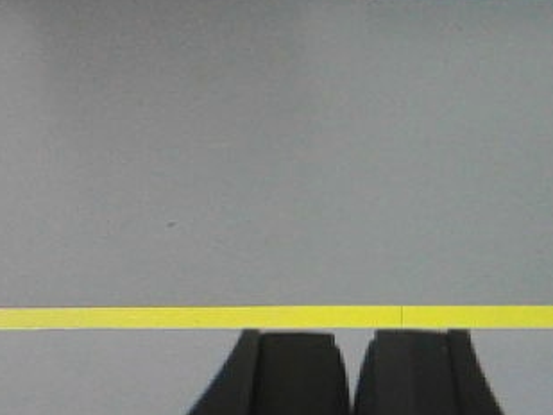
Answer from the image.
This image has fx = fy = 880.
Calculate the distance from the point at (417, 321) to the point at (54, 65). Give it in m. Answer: 1.45 meters
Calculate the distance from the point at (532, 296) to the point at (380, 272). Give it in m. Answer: 0.26 meters
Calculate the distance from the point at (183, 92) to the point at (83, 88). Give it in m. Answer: 0.27 meters
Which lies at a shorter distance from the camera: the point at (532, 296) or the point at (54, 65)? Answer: The point at (532, 296)
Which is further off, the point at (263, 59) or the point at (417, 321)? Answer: The point at (263, 59)
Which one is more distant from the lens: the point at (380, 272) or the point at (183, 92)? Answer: The point at (183, 92)
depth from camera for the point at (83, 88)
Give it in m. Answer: 2.28 meters
